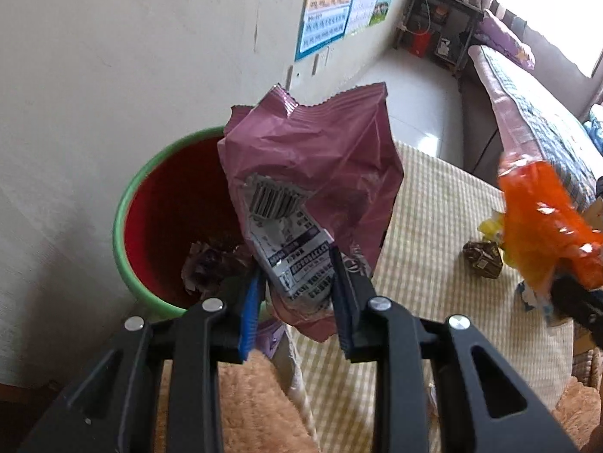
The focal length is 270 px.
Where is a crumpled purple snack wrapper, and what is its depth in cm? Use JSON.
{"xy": [313, 176], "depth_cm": 9.4}
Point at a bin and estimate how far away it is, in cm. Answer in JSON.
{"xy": [128, 210], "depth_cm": 26.4}
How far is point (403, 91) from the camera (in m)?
1.541
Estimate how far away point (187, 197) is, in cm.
37.4
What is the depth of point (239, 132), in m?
0.096
